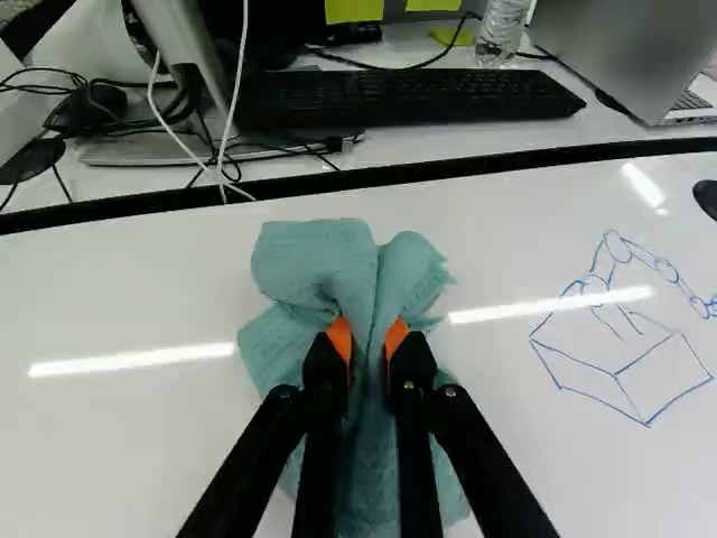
Give the 3D distance separating pixel (193, 445) and the green towel near (319, 263).
About 14.1 cm.
Give the depth of the black keyboard near (415, 98) relative to the camera.
About 33.2 cm.
For pixel (81, 332) and the green towel near (319, 263), which is farther from the camera?
Pixel (81, 332).
Estimate the distance between the camera and the laptop near (621, 50).
About 34.9 cm.
Tell me the distance from the viewpoint to pixel (504, 165).
About 33.2 cm.
camera to pixel (533, 242) distance pls
About 26.0 cm.
How far do you reckon pixel (504, 165) is from pixel (210, 98)?
About 34.6 cm.
Between pixel (210, 98) and pixel (368, 283), which is at greater depth?
Pixel (210, 98).
